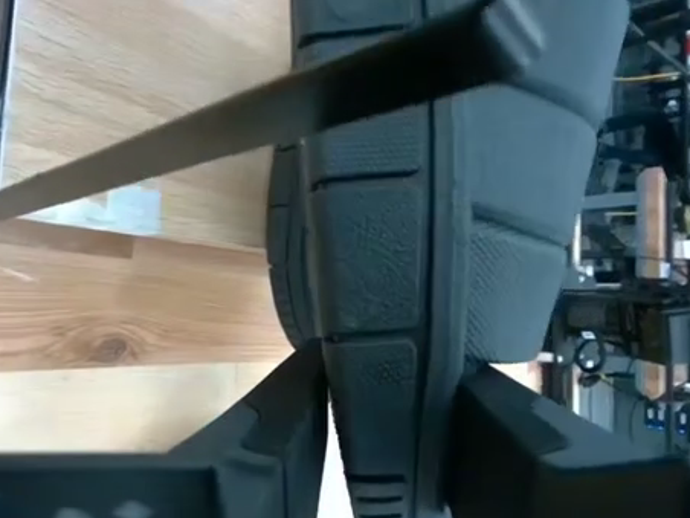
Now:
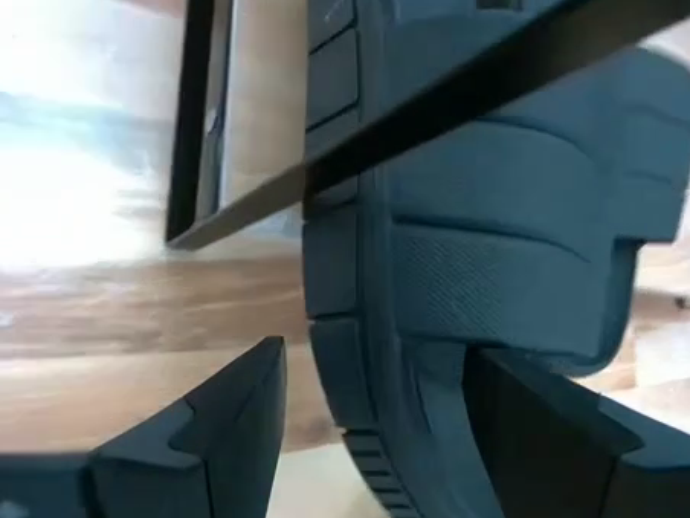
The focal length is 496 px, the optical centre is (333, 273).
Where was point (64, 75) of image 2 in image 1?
out of view
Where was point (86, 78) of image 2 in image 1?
out of view
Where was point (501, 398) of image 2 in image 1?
on the gripper
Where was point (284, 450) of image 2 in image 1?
[69, 365]
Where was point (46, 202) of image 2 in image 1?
out of view
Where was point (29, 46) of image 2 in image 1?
out of view
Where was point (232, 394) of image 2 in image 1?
on the gripper
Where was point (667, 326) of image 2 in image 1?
hidden
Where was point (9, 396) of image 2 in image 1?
out of view
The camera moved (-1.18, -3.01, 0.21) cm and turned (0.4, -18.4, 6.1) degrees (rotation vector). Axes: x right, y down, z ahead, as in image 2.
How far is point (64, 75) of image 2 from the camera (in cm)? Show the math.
Match in image 1: out of view, so can't triangulate
Depth by eye ≈ 17.6 cm
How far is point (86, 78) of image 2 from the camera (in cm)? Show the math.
Match in image 1: out of view, so can't triangulate
Depth by eye ≈ 18.0 cm
